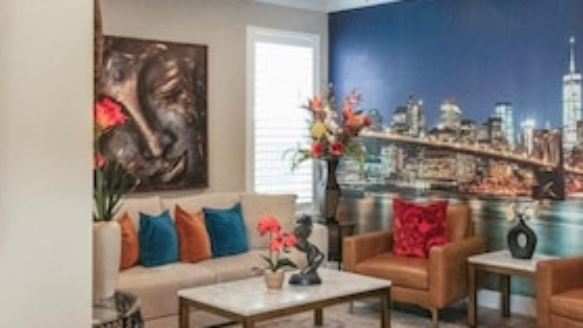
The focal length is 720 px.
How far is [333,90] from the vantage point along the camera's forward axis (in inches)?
286

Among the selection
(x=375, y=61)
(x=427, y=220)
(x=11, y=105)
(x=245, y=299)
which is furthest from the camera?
(x=375, y=61)

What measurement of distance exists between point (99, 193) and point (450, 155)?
14.4ft

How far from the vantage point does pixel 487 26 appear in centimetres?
594

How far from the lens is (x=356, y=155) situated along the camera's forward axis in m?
6.30

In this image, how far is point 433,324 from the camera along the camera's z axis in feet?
17.6

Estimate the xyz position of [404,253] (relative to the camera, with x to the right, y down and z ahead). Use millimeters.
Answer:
(921, 727, 5797)

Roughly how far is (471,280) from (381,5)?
2832 millimetres

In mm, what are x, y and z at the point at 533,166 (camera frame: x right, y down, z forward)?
(1956, 16, 5695)

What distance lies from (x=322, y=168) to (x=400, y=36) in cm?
154

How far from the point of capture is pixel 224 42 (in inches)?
255

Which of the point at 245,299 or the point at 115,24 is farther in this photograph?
the point at 115,24

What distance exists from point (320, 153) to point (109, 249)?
3875mm

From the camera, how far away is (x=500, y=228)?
5891 millimetres

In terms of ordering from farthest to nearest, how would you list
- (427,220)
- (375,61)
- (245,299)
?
(375,61) → (427,220) → (245,299)

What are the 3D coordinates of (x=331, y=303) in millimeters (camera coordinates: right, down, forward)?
(255, 880, 4527)

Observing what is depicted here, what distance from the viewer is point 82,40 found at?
2.17 m

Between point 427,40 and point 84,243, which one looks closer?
point 84,243

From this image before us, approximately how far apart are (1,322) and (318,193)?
5.33 meters

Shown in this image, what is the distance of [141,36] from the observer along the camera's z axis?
591cm

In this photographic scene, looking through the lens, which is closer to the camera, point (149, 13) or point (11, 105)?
point (11, 105)

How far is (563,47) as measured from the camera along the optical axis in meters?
5.44

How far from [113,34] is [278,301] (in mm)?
2701
